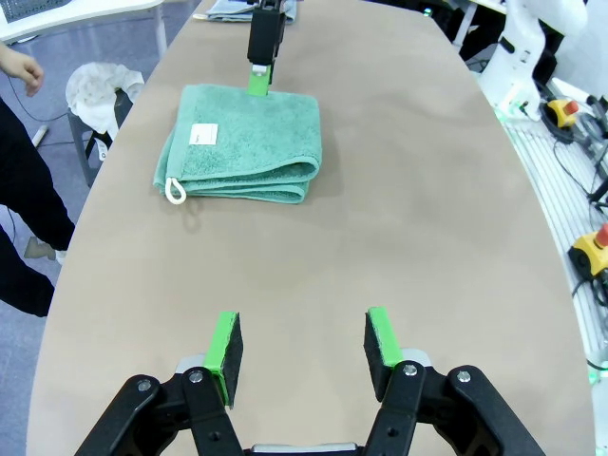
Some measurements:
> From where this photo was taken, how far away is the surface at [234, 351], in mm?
About 121 mm
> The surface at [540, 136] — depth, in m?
About 0.761 m
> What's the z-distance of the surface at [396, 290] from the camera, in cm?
About 32.6 cm
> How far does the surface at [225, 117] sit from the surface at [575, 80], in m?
About 3.276 m
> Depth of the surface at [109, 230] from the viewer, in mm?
About 326 mm
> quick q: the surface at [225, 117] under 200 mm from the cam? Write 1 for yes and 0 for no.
0
